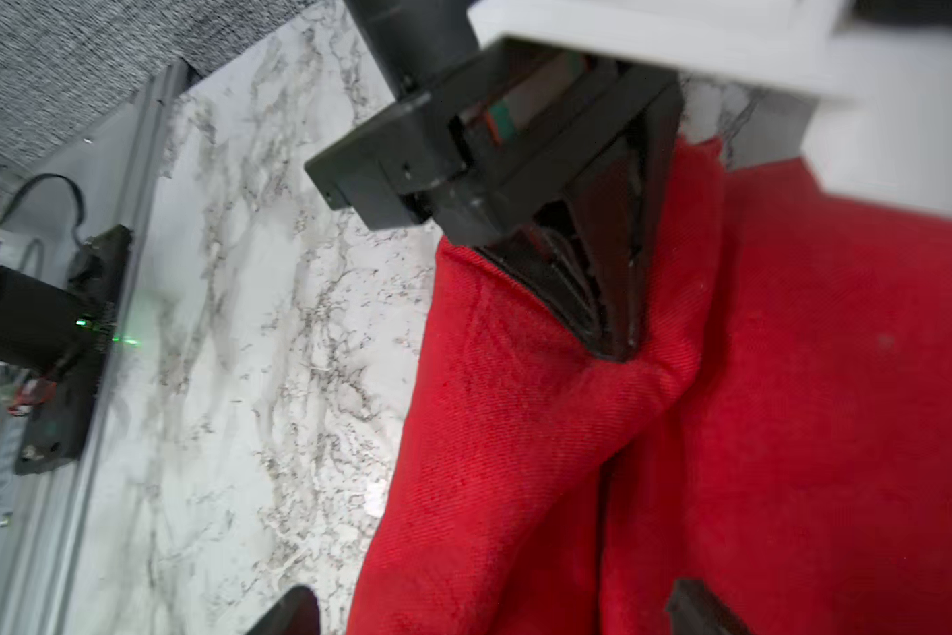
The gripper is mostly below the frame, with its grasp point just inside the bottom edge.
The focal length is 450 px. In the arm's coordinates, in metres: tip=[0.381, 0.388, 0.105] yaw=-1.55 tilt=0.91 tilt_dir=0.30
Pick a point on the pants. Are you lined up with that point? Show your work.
Pants: at (842, 454)
Going straight down, the gripper lands at: (549, 602)
Offset right in the picture ≈ 0.089 m
Offset up in the picture ≈ 0.038 m
Picture right, in the arm's axes = (cos(yaw), sin(yaw)) = (cos(-1.55), sin(-1.55)) = (0.021, -1.000)
Picture up, in the arm's axes = (-sin(yaw), cos(yaw)) = (1.000, 0.021)
Move = offset right · picture right + offset up · picture up = 0.089 · (0.021, -1.000) + 0.038 · (1.000, 0.021) = (0.040, -0.088) m
New position = tip + move = (0.381, 0.388) + (0.040, -0.088) = (0.421, 0.300) m
Length of the move = √(0.040² + (-0.088)²) = 0.097 m
Lined up (within 0.02 m)? 0.097 ≥ 0.02, so no
